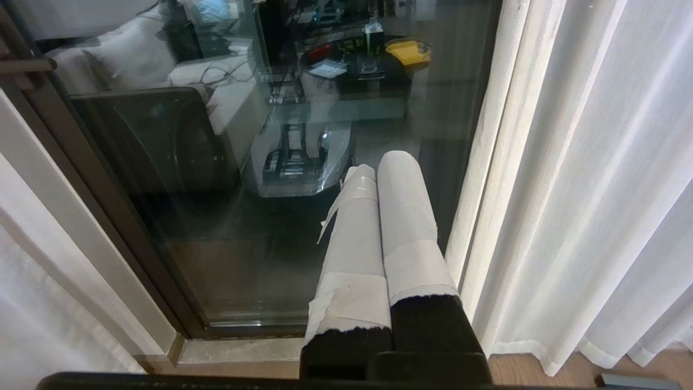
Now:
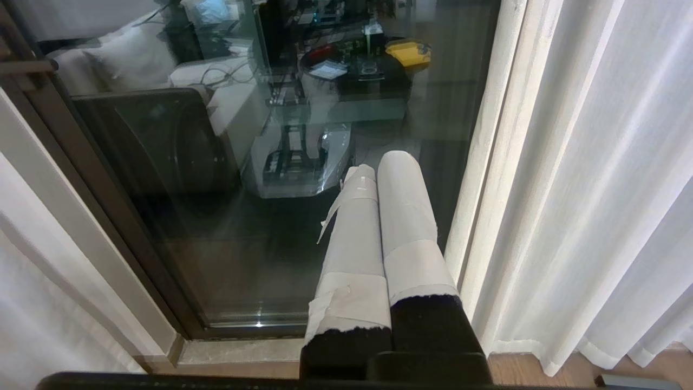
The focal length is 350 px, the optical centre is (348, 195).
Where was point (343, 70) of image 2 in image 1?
[343, 69]
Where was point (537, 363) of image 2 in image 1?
[538, 363]
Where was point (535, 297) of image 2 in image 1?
[535, 296]
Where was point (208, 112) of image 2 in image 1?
[207, 111]
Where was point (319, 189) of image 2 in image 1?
[319, 189]
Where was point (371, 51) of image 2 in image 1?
[370, 50]
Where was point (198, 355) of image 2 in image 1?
[198, 354]
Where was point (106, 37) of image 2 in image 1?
[105, 36]
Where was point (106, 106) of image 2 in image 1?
[105, 106]
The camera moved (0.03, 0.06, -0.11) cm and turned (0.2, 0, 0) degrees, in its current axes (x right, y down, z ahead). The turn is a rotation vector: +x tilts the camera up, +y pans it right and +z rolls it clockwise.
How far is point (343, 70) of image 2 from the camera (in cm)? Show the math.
Same point in image 1: (343, 69)
Lens distortion: small
With the camera's turn undone = (343, 69) rotated by (-0.2, 0, 0) degrees = (343, 70)
Shift in x = 343 - 343 = 0 px, too small to triangulate
Depth by eye ≈ 68.4 cm
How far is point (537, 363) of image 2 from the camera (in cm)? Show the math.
Same point in image 1: (538, 363)
Lens distortion: small
With the camera's turn undone = (538, 363) rotated by (-0.2, 0, 0) degrees = (538, 365)
Shift in y = 365 - 363 = 2 px, too small to triangulate
Depth by eye ≈ 111.4 cm
